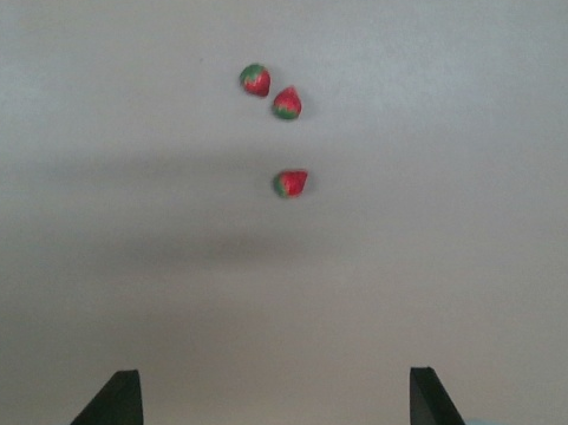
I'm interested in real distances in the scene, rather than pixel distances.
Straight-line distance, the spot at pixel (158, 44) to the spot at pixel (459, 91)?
I get 336 mm.
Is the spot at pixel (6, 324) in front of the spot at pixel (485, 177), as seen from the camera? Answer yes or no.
No.
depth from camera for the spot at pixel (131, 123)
It's about 529 mm away.
